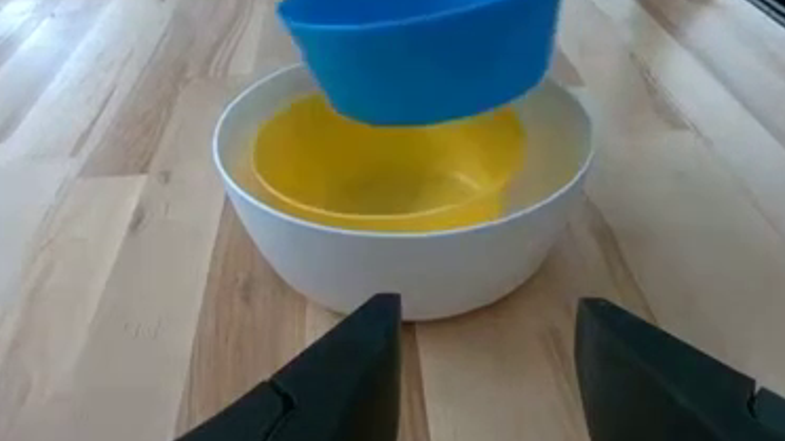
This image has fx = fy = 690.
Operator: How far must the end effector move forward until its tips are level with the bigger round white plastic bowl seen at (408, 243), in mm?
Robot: 128 mm.
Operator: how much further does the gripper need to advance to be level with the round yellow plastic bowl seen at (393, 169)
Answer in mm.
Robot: 251 mm.
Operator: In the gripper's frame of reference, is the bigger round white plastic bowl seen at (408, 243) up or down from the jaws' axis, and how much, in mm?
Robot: 35 mm down.
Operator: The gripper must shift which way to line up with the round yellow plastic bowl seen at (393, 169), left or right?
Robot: Left.
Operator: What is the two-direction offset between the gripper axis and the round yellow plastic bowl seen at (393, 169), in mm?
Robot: 31 mm left / 43 mm down.
